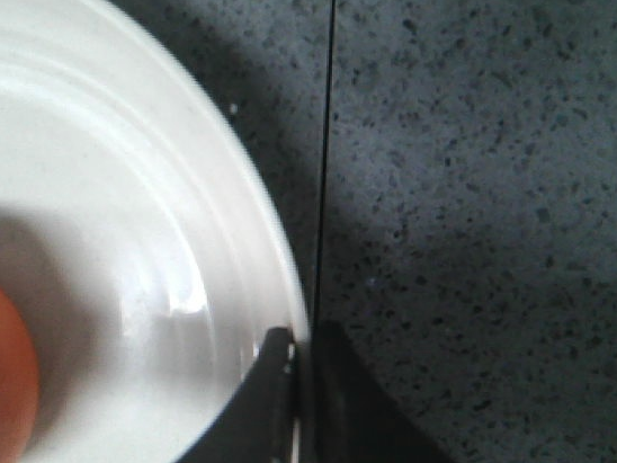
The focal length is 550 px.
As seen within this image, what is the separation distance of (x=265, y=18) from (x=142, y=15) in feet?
0.105

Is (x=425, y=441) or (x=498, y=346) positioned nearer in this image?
(x=425, y=441)

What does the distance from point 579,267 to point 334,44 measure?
0.080 meters

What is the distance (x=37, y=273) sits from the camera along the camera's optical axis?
0.145 meters

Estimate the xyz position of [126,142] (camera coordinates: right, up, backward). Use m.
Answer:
(-0.045, 0.022, -0.138)

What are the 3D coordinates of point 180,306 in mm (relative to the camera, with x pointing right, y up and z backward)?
(-33, -19, -141)

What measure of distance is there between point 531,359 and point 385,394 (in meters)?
0.068

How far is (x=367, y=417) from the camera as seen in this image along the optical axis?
3.11 inches

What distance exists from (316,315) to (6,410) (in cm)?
7.4

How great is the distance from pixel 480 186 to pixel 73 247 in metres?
0.104

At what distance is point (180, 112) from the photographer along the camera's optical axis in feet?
0.426

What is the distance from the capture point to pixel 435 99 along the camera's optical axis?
0.136m

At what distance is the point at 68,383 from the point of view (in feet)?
0.481

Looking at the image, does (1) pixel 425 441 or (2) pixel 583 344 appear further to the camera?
(2) pixel 583 344

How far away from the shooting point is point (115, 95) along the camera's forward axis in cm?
13.3

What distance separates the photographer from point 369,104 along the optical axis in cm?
13.8

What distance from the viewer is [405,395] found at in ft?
0.466

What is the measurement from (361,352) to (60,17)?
107 millimetres

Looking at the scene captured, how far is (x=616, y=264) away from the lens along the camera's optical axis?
0.134 meters

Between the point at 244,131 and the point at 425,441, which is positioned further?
the point at 244,131

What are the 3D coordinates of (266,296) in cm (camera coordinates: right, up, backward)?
(-1.0, -1.5, -13.1)
